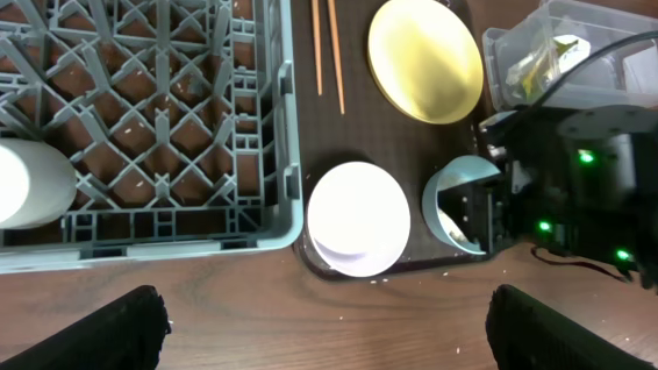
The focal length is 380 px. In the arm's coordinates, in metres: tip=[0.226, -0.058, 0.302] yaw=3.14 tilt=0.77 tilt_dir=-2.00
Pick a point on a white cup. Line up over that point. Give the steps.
White cup: at (9, 173)
Where the gripper would land: (202, 270)
Offset right in the picture ≈ -0.136 m
Offset up in the picture ≈ 0.064 m
Picture right, in the arm's axes = (cos(yaw), sin(yaw)) = (cos(3.14), sin(3.14)) = (-1.000, 0.002)
Picture up, in the arm's axes = (-sin(yaw), cos(yaw)) = (-0.002, -1.000)
Move = offset right · picture right + offset up · picture up = -0.136 · (-1.000, 0.002) + 0.064 · (-0.002, -1.000) = (0.136, -0.064) m
Target = tip + move = (0.226, -0.058) + (0.136, -0.064) = (0.362, -0.122) m
Distance to move = √(0.136² + (-0.064)²) = 0.150 m
Lined up to begin with (within 0.02 m)? 0.150 ≥ 0.02, so no
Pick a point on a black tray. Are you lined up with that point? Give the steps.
Black tray: at (371, 135)
Where the gripper would land: (202, 270)
Offset right in the picture ≈ 0.190 m
Offset up in the picture ≈ 0.163 m
Picture right, in the arm's axes = (cos(yaw), sin(yaw)) = (cos(3.14), sin(3.14)) = (-1.000, 0.002)
Picture up, in the arm's axes = (-sin(yaw), cos(yaw)) = (-0.002, -1.000)
Move = offset right · picture right + offset up · picture up = 0.190 · (-1.000, 0.002) + 0.163 · (-0.002, -1.000) = (-0.190, -0.163) m
Target = tip + move = (0.226, -0.058) + (-0.190, -0.163) = (0.036, -0.221) m
Distance to move = √((-0.190)² + (-0.163)²) = 0.250 m
Lined up (within 0.02 m)? 0.250 ≥ 0.02, so no
